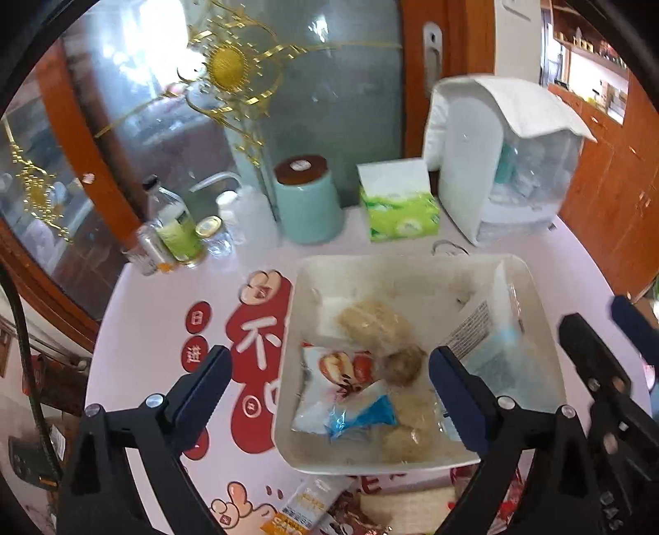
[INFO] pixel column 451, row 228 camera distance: 0.424 metres
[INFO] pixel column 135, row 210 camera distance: 0.416 metres
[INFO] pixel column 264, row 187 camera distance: 0.448 metres
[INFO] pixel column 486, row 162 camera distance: 0.272 metres
